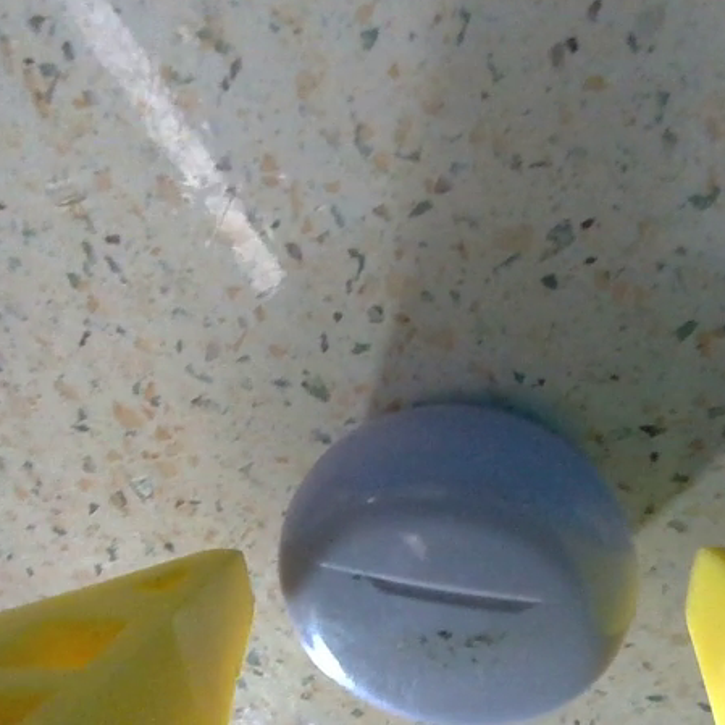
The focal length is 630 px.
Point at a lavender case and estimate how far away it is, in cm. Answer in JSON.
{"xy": [456, 557], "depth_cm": 7.7}
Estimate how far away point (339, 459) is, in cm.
8.4
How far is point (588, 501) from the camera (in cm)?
7.9
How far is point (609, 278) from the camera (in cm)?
8.2
